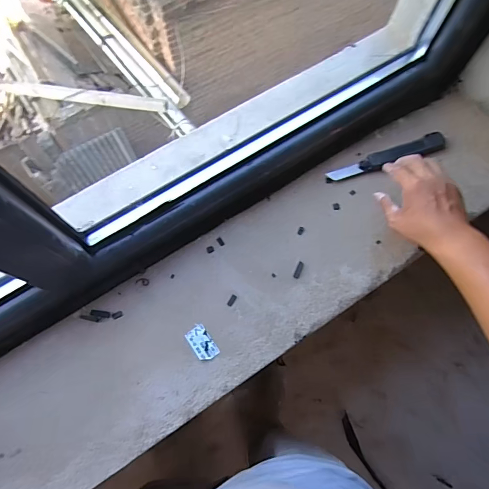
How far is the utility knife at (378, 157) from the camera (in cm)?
63.1
